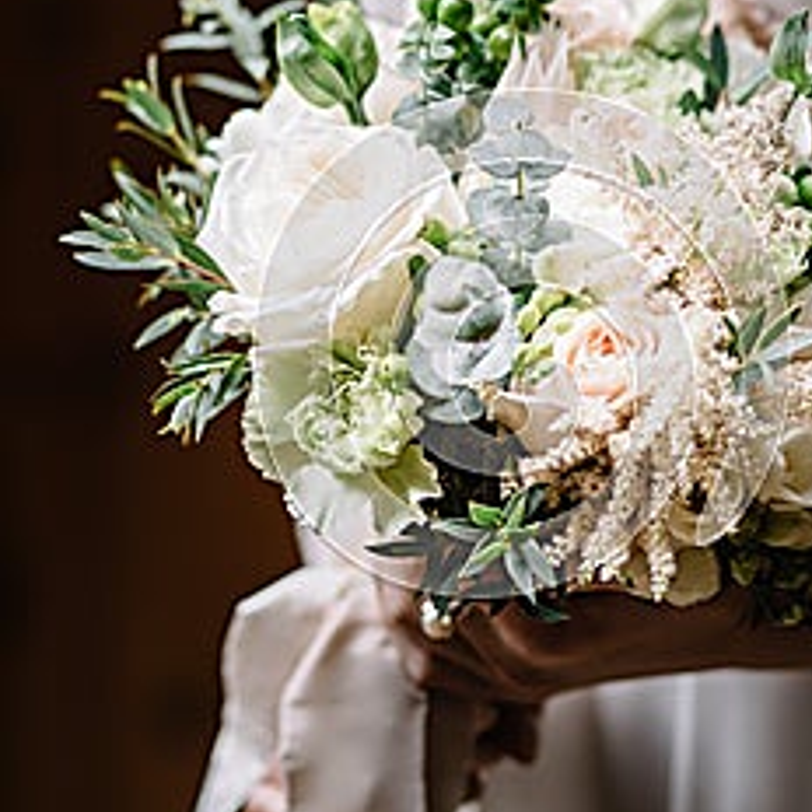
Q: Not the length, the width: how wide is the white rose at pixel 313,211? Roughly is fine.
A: about 0.1 m
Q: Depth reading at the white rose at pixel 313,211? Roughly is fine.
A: about 1.4 m
